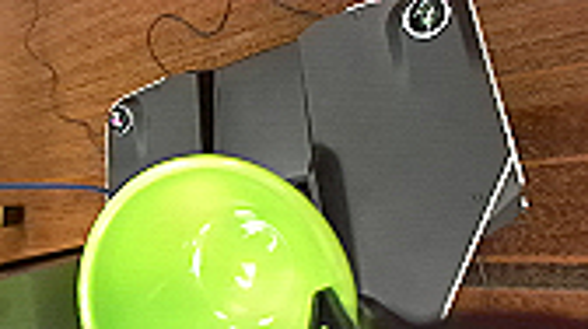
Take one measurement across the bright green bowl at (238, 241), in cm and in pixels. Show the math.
Physical size: about 10.8 cm
Edges: (89, 241), (334, 241)
Size in pixels = 334 - 89 = 245 px
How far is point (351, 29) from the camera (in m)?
0.442
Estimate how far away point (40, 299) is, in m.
0.192
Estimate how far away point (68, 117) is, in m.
0.959
